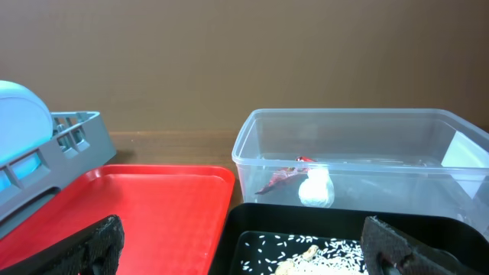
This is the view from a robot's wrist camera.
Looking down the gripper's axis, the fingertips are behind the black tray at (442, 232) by five inches.
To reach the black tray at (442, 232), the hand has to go right.
